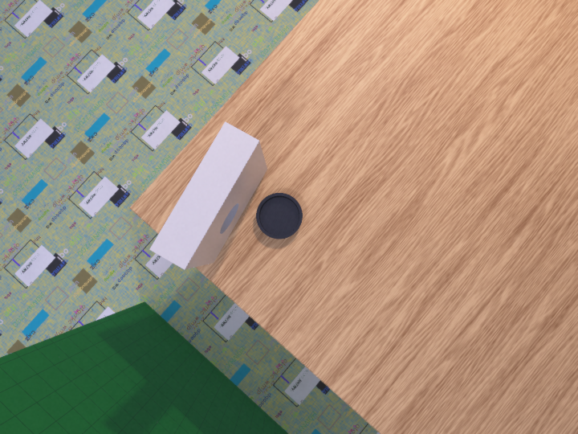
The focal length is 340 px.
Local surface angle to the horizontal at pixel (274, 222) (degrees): 0°
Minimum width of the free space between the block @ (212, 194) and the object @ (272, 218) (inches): 0.8 inches
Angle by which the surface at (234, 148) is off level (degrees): 0°
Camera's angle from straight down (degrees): 5°
